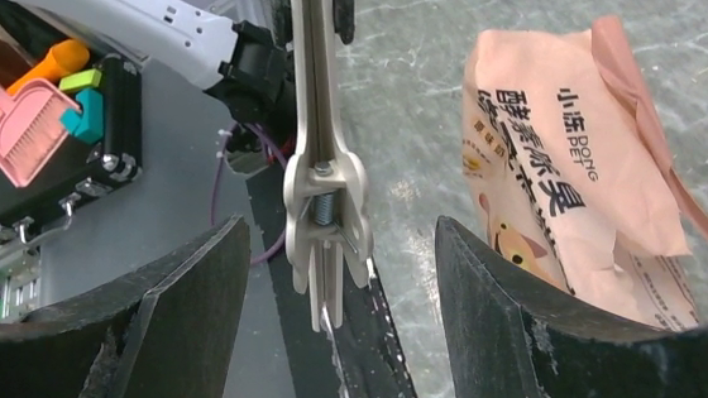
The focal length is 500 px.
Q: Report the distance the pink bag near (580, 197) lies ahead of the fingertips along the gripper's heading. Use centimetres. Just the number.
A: 9.1
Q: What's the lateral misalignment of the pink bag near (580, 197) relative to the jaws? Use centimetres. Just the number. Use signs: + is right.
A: 13.4
